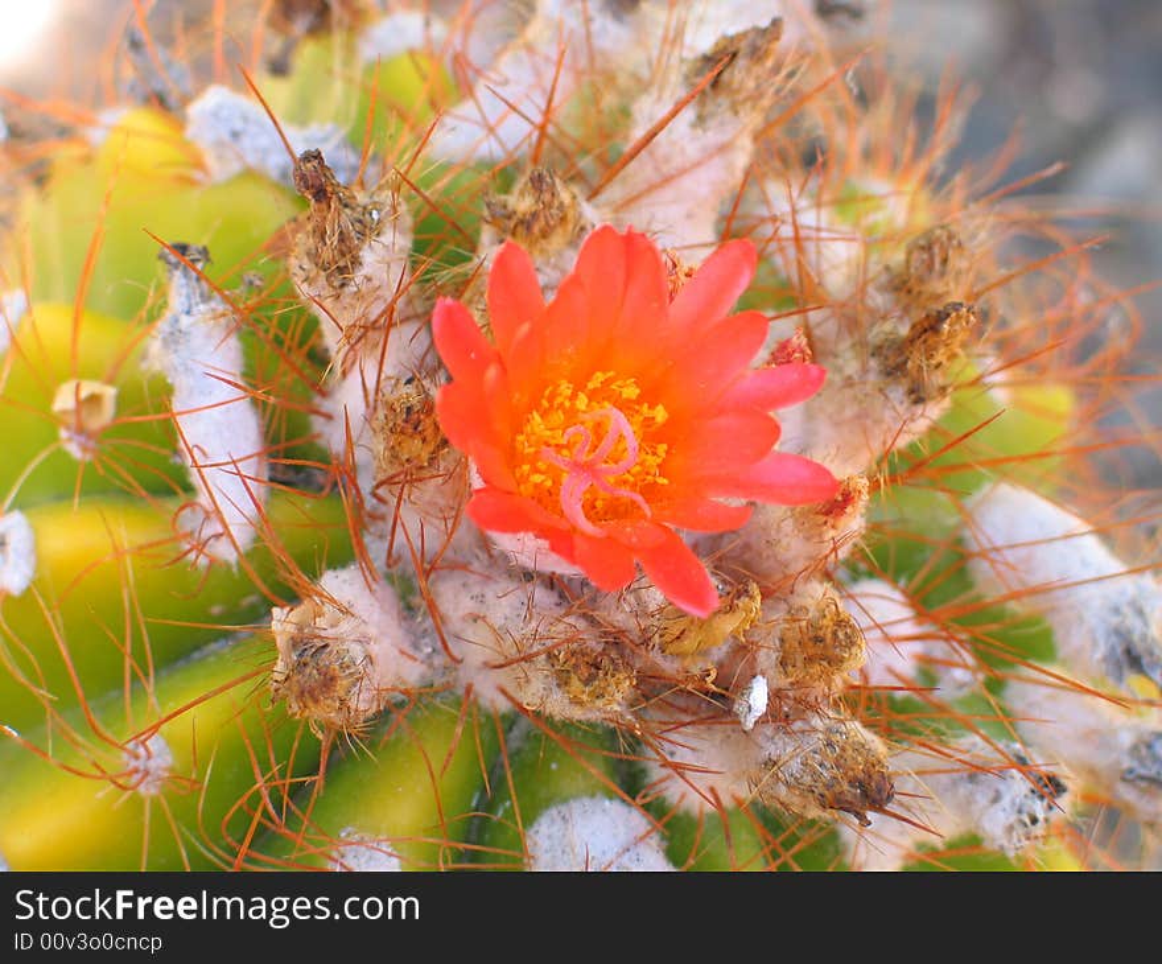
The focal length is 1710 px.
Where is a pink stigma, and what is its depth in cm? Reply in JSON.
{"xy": [596, 466], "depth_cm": 15.5}
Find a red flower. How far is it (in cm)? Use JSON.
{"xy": [622, 412], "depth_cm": 16.5}
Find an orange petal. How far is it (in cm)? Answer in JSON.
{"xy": [621, 297], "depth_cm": 16.2}
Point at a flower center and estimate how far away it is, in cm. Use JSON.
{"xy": [592, 452], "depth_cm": 16.6}
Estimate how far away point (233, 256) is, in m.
0.198
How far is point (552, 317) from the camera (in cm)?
15.8
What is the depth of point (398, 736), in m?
0.179
